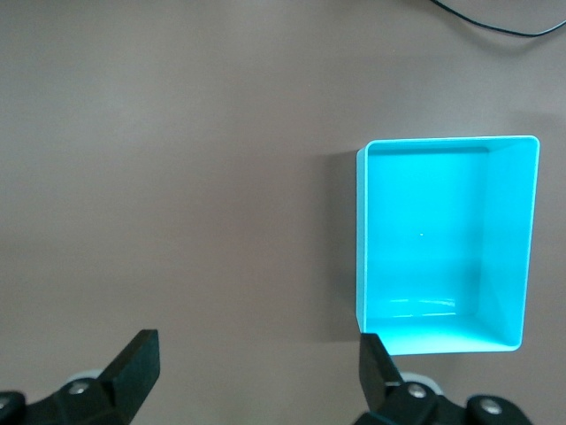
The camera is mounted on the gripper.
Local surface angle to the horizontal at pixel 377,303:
0 deg
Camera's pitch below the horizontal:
81 deg
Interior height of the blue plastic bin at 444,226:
9.2 centimeters
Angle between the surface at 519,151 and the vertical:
7 deg
